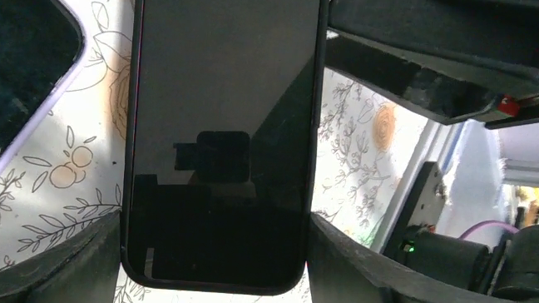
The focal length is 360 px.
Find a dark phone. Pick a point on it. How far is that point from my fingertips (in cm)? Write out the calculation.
Where the fingertips would meet: pixel (215, 222), depth ~ 14.9 cm
Dark phone: pixel (229, 36), depth ~ 13.5 cm
Forward = object depth - fingertip depth = 13.5 - 14.9 = -1.4 cm
Right of the fingertips ~ 0.6 cm
Down from the fingertips ~ -7.2 cm
Total distance = sqrt(forward**2 + right**2 + down**2) = sqrt((-1.4)**2 + 0.6**2 + (-7.2)**2) = 7.4 cm
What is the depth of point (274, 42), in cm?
13.6
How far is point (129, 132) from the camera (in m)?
0.137
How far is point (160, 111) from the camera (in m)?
0.136
